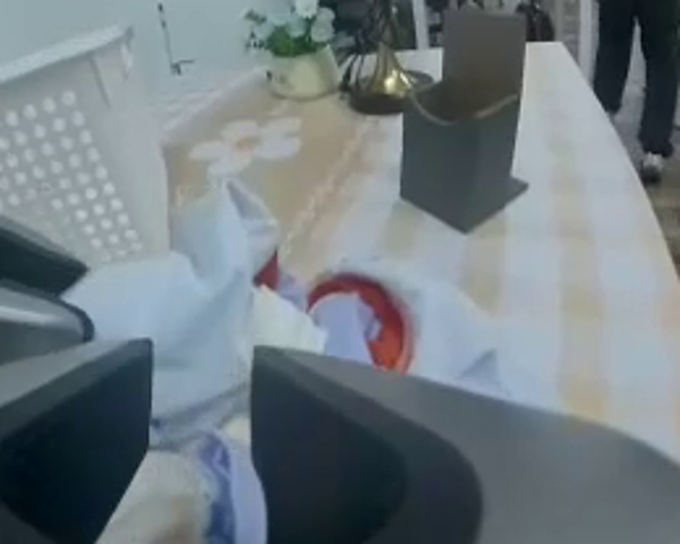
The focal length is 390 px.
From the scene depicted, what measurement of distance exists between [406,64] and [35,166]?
661 millimetres

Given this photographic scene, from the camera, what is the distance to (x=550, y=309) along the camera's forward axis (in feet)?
0.922

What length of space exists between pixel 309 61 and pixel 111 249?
453mm

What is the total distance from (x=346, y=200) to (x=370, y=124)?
0.177 meters

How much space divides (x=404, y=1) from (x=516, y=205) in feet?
9.397

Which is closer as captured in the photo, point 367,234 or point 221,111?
point 367,234

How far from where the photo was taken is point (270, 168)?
46.6cm

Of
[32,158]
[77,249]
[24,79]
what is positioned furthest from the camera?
[77,249]

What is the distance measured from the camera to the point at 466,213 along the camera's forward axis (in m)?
0.333

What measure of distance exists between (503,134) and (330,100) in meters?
0.372

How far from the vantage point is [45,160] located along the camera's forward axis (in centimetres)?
22.7

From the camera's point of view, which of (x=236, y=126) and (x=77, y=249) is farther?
(x=236, y=126)

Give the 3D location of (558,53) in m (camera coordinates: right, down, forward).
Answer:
(0.404, -0.342, 0.621)

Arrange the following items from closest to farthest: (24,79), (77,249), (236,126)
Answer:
(24,79) < (77,249) < (236,126)

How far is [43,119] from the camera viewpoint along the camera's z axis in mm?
206

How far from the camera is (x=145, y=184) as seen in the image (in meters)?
0.304

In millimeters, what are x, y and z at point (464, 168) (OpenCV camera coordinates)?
(100, -76, 314)

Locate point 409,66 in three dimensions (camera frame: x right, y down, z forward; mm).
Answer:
(144, -361, 677)

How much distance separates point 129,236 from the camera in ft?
0.991

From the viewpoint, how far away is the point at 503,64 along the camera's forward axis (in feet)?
0.957

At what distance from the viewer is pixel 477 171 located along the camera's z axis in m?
0.310

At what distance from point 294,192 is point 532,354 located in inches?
10.65

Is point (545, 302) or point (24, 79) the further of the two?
point (545, 302)
